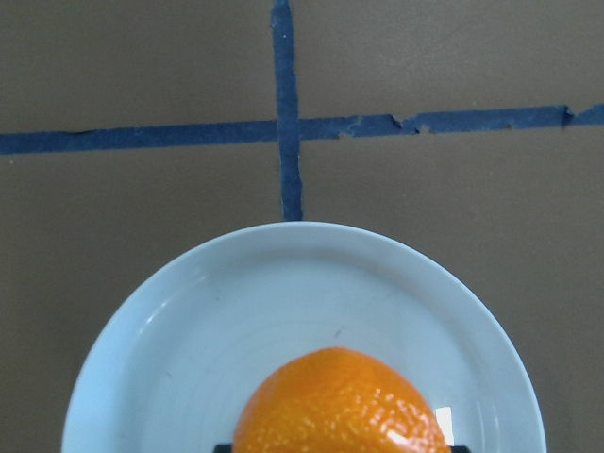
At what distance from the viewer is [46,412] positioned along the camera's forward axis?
19.1 cm

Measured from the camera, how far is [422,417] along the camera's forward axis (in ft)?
0.449

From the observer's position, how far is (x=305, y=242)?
18.0 cm

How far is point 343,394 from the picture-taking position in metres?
0.133

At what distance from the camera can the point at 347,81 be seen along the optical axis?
0.654 feet

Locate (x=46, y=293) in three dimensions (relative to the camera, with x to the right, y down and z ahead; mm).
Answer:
(-115, 30, 195)

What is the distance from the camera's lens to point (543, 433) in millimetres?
169

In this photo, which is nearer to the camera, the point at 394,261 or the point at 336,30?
the point at 394,261

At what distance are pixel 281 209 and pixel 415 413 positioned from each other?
10.0 cm

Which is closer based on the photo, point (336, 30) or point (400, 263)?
point (400, 263)

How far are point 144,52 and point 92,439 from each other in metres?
0.169

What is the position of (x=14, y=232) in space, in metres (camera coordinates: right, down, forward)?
(-0.131, 0.003, 0.197)

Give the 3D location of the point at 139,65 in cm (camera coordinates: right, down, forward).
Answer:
(-7.6, -7.4, 20.1)

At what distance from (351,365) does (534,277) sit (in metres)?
0.100

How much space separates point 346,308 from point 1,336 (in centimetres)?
15.4

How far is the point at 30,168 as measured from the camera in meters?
0.199

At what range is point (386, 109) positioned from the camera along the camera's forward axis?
19.8 cm

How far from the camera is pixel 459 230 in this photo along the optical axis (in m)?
0.194

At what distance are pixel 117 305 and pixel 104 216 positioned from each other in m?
0.040

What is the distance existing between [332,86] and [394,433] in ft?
0.473
